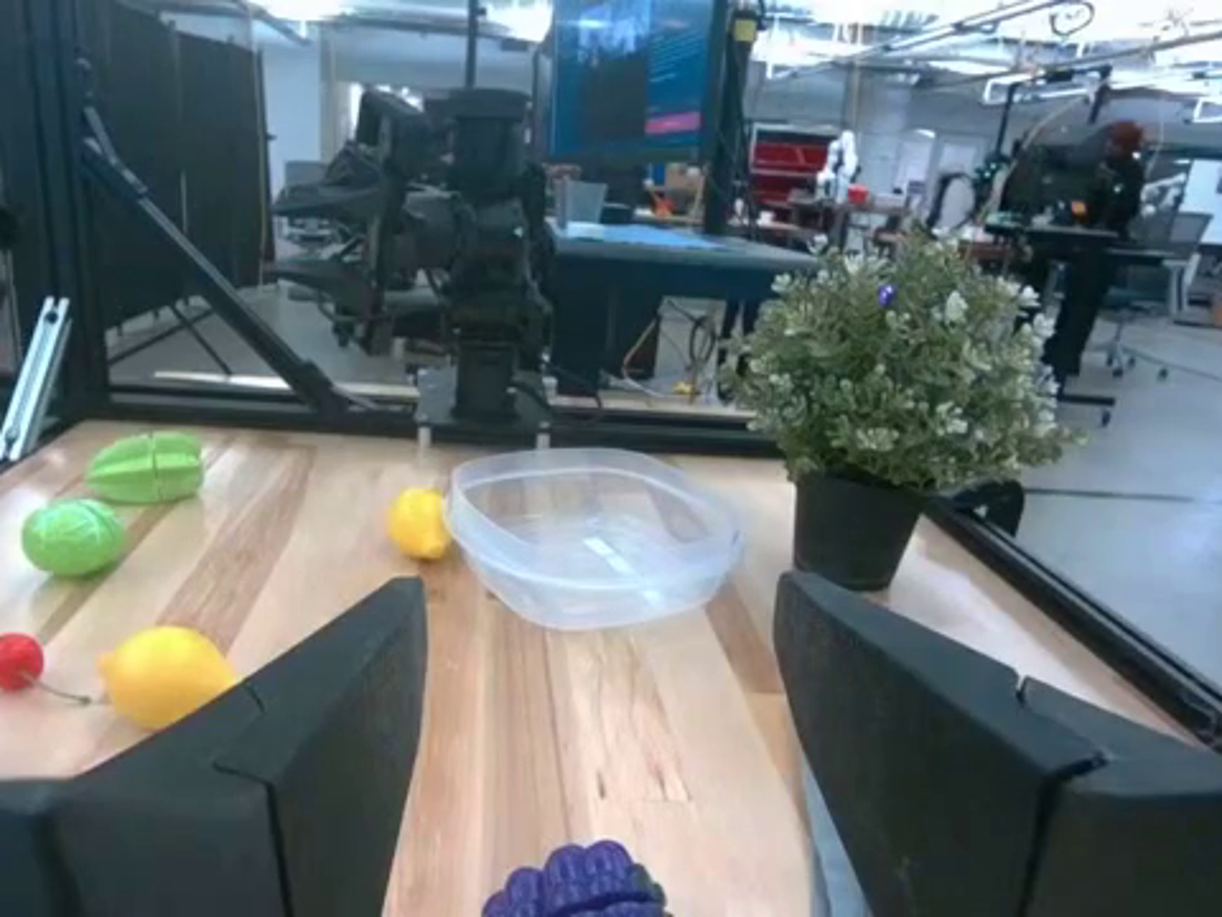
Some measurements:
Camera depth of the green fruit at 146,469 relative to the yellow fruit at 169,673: farther.
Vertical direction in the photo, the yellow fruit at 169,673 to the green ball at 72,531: up.
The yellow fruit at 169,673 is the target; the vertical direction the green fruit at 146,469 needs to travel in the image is down.
